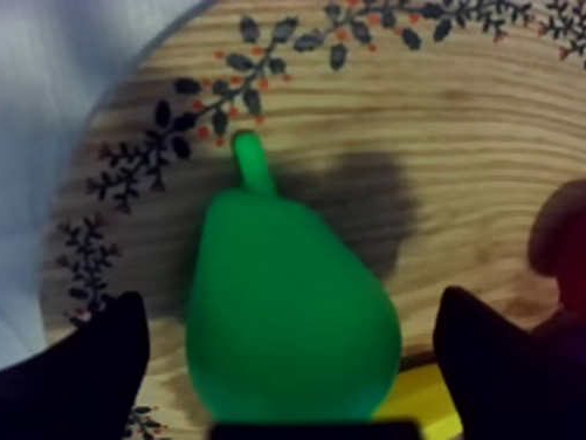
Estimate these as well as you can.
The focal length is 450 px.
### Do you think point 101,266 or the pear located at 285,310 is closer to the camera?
the pear located at 285,310

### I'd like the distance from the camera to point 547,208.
18 cm

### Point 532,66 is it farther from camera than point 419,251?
no

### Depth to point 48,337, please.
17 cm

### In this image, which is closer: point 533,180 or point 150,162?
point 150,162

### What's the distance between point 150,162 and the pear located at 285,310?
7 cm

